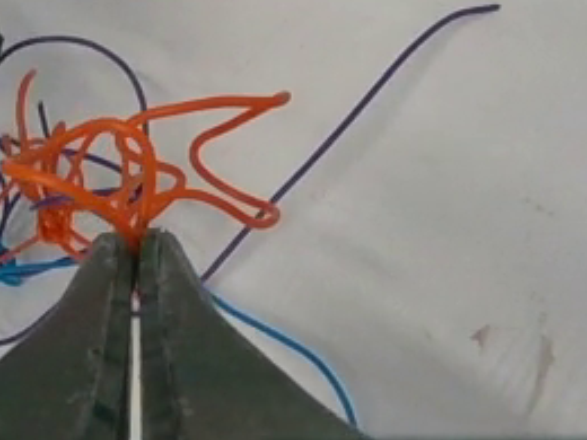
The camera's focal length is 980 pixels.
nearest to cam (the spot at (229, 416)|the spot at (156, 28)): The spot at (229, 416)
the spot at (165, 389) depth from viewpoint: 87 mm
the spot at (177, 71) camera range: 306 mm
